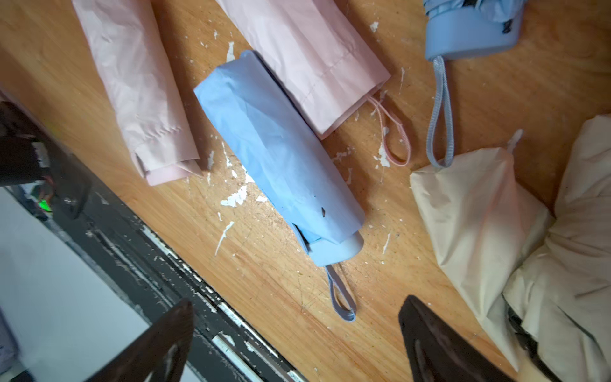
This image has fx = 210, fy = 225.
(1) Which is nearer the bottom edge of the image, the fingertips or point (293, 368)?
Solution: point (293, 368)
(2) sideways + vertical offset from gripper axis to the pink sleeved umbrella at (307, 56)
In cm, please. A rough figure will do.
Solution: 0 right; 10 up
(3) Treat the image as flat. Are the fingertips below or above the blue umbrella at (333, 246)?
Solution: below
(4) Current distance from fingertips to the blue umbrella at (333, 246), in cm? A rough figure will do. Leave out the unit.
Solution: 7
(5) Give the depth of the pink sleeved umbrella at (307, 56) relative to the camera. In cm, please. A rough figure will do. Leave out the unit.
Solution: 15
